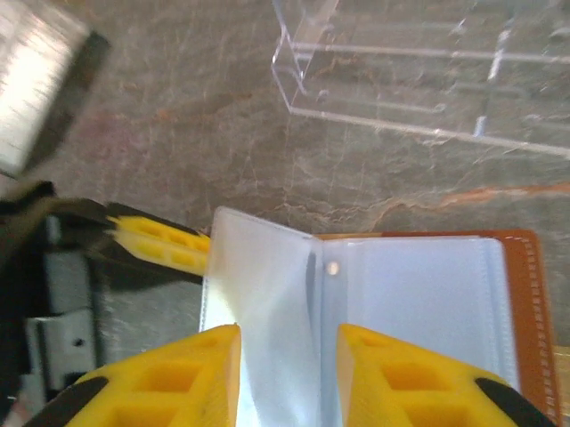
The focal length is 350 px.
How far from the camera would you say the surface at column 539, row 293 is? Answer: 125 millimetres from the camera.
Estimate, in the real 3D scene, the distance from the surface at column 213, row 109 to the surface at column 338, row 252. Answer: Just about 128 millimetres.
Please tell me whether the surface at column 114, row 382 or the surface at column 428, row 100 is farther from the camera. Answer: The surface at column 428, row 100 sits farther back.
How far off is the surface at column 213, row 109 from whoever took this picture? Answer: Maybe 223 millimetres.
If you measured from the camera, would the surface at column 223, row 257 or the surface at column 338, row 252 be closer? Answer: The nearer one is the surface at column 223, row 257.
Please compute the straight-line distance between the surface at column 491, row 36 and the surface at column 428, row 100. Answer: Around 43 millimetres.
